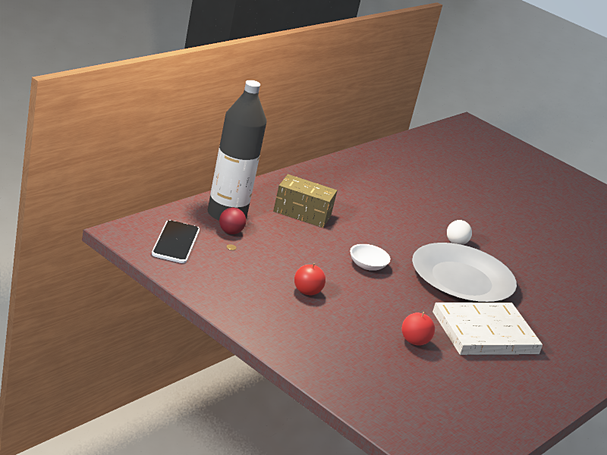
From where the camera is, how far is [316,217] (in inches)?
102.35

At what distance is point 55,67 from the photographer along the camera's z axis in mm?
4916

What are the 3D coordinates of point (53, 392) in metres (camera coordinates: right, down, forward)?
(-0.611, 0.403, 2.875)

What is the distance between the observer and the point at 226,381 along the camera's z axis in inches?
130.24

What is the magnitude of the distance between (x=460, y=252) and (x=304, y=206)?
0.360 m

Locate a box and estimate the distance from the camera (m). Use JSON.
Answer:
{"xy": [486, 328], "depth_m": 2.335}

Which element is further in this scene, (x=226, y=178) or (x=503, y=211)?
(x=503, y=211)

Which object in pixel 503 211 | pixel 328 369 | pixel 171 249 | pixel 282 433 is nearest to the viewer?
pixel 328 369

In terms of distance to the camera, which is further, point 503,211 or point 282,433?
point 282,433

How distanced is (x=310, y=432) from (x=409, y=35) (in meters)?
1.136

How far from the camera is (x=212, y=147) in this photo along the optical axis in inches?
113.40

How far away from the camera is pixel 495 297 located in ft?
8.086

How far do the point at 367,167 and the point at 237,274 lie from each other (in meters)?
0.673

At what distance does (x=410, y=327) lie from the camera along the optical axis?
7.372 feet

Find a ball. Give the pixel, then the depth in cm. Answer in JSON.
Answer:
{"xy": [232, 221], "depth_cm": 246.5}

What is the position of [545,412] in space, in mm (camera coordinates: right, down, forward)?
(448, 341, 2173)

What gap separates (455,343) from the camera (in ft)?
7.533

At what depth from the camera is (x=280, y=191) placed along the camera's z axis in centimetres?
259.8

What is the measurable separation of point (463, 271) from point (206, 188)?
2.393ft
